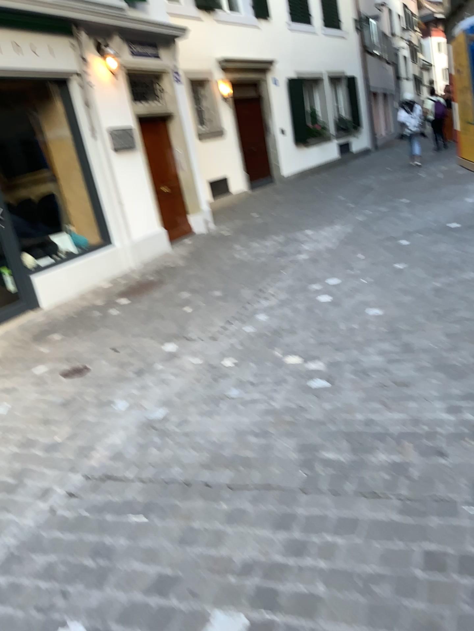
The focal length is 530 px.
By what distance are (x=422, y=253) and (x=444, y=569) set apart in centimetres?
367

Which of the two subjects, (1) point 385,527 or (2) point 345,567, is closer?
(2) point 345,567

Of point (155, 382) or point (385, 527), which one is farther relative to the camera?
point (155, 382)

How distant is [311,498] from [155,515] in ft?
2.04

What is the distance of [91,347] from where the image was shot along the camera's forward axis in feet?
14.3

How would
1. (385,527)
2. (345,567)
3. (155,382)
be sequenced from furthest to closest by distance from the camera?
(155,382) > (385,527) > (345,567)

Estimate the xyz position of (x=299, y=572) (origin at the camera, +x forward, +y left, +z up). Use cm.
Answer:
(163, -19, -81)

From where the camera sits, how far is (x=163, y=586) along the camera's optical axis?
5.59ft

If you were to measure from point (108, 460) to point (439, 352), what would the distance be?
1822 millimetres

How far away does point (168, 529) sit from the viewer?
1981 mm

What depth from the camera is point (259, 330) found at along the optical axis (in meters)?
3.94

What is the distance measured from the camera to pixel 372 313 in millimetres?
3707

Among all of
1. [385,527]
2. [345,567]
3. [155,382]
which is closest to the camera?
[345,567]

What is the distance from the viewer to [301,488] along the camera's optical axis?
2.03 m

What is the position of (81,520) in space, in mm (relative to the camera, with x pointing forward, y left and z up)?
(2178, 637, -874)

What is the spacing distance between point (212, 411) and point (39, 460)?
0.93 meters

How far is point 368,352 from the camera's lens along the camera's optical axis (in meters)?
3.09

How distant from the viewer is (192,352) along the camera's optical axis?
3805 millimetres

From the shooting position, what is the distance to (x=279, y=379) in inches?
119

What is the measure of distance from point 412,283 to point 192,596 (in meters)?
3.09

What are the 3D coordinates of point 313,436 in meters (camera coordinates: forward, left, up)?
(2.36, -0.35, -0.57)

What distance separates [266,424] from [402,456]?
71cm
